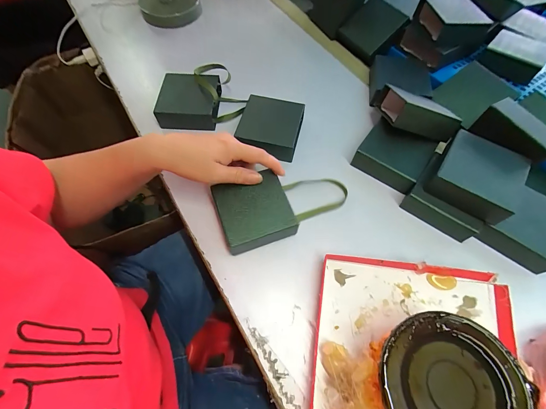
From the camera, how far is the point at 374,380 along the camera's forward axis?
244 millimetres

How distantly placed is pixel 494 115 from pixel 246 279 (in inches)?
15.38

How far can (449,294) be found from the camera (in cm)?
31.8

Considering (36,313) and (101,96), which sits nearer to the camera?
(36,313)

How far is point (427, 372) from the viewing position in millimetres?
235

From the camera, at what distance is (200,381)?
43.3 centimetres

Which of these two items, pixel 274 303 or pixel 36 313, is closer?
pixel 36 313

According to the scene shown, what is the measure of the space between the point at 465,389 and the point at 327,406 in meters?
0.13

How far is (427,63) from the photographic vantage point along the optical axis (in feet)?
1.62

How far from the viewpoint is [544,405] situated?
0.26m

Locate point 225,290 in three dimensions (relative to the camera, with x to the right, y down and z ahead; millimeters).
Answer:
(-59, 106, 338)

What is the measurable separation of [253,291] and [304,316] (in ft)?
0.22

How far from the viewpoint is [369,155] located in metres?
0.38

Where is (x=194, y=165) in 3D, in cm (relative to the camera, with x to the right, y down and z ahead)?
(-9.3, -4.6, 32.3)

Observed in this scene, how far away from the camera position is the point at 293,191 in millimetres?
399

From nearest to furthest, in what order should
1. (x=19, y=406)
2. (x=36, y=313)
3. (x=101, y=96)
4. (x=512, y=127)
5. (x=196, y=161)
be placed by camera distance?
(x=19, y=406) < (x=36, y=313) < (x=196, y=161) < (x=512, y=127) < (x=101, y=96)

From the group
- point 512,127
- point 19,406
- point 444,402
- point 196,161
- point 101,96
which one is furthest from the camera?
point 101,96

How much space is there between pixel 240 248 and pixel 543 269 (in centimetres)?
37.5

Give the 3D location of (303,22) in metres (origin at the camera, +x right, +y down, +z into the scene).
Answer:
(0.062, -0.371, 0.560)

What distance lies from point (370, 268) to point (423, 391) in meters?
0.13

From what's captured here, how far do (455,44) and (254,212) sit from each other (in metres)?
0.47

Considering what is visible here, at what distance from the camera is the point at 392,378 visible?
230 millimetres

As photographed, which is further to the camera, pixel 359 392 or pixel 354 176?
pixel 354 176
